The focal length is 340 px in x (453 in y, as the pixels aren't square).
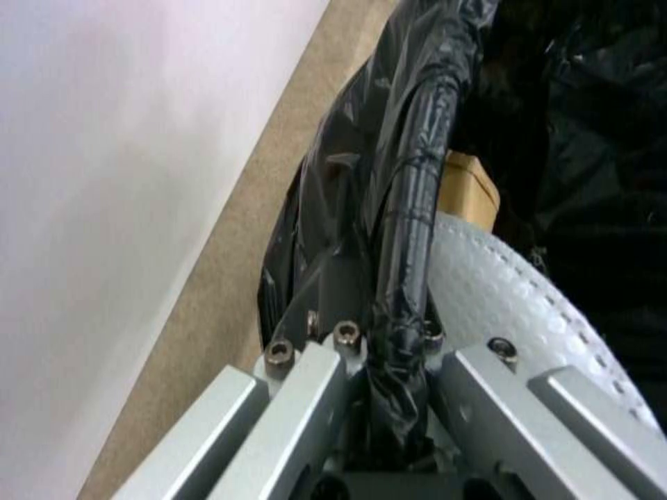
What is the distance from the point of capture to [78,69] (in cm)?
23.4

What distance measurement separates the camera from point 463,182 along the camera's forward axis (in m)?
0.152

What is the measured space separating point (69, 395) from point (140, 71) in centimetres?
22.8

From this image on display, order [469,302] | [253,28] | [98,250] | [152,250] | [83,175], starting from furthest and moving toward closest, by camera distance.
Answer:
[253,28] → [152,250] → [98,250] → [83,175] → [469,302]

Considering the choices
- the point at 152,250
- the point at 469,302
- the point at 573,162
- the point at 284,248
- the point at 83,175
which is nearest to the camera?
the point at 469,302

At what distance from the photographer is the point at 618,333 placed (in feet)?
0.653

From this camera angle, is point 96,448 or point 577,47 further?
point 96,448

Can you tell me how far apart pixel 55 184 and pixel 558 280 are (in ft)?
1.126

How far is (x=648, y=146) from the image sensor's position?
6.96 inches

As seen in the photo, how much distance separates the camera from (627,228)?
0.189 m

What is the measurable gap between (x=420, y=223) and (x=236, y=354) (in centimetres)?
44.6

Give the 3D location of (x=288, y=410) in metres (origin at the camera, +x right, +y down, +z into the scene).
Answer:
(-0.009, 0.026, 0.073)

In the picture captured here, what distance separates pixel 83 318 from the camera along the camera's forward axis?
0.299m

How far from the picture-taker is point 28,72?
7.98 inches

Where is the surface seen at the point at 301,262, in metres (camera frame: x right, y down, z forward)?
(-0.012, 0.004, 0.134)

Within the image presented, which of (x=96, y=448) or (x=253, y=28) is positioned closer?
(x=96, y=448)

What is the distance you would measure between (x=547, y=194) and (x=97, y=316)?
374mm

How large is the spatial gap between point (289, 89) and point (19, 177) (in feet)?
1.981

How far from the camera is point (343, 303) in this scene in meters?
0.103

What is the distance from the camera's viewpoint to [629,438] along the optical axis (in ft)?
0.214

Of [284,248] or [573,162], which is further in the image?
[573,162]

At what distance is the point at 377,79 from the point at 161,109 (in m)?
0.287

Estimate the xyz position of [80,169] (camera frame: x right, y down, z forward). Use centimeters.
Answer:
(-19.0, -4.5, 25.7)
